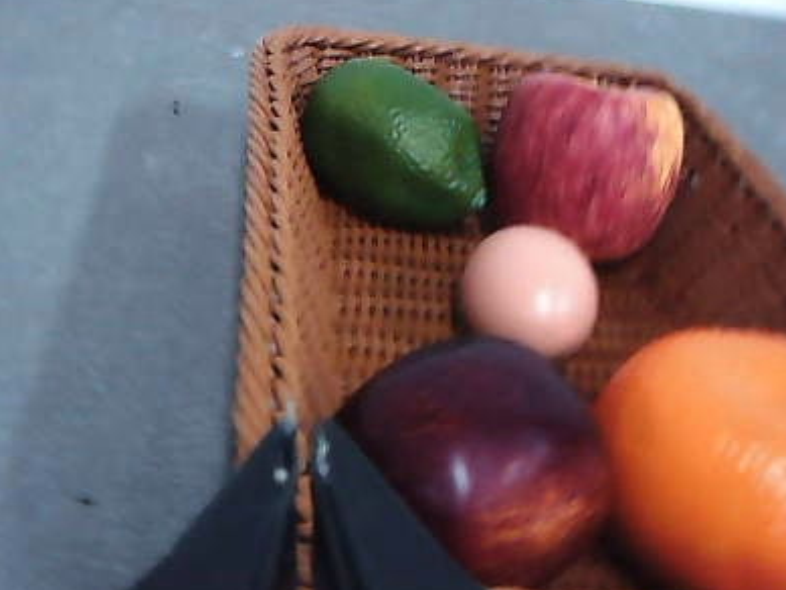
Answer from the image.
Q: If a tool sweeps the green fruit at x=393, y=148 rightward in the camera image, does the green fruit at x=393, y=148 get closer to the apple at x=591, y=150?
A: yes
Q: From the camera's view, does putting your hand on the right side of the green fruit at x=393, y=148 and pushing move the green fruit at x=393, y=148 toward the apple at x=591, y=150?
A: no
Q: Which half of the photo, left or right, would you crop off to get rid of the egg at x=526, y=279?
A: right
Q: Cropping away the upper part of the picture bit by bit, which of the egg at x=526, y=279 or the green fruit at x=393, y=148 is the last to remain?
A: the egg
